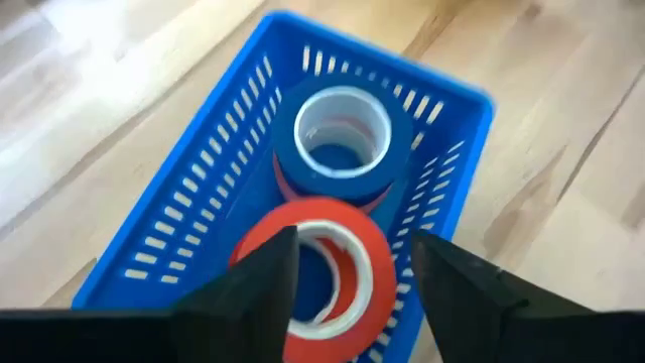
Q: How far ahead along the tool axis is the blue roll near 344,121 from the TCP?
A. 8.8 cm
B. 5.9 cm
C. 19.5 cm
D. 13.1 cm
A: A.
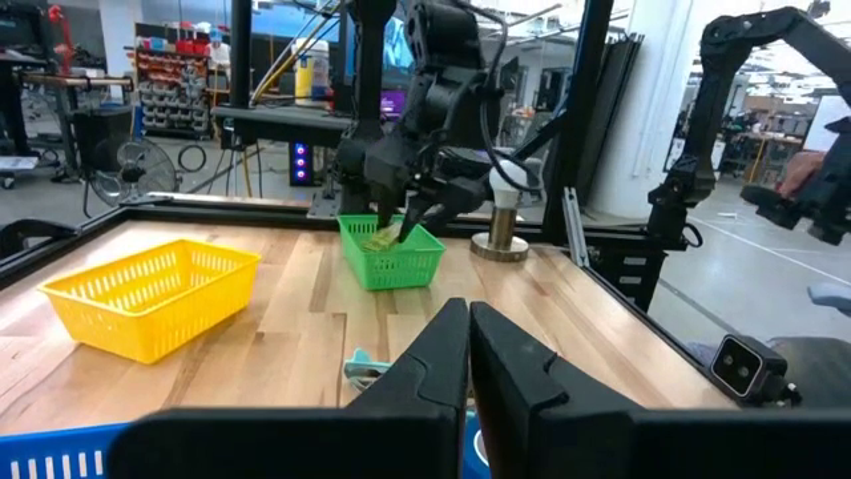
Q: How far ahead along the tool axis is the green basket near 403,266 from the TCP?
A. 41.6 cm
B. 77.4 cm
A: A.
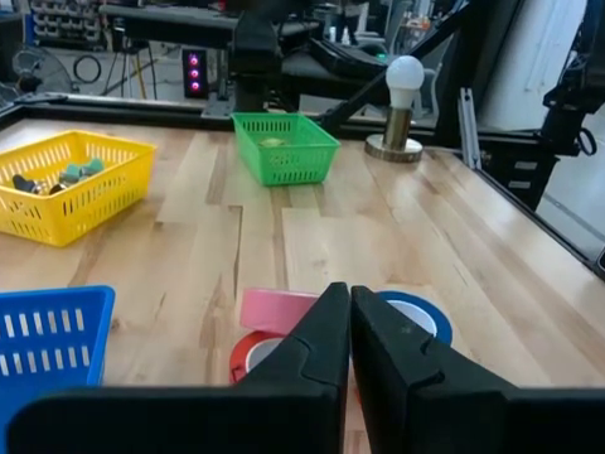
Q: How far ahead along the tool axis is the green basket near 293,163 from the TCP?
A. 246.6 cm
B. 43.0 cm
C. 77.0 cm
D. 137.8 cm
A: B.
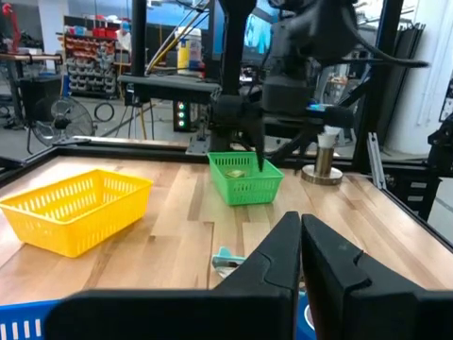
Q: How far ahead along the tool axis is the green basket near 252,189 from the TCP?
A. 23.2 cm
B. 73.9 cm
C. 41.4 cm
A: C.
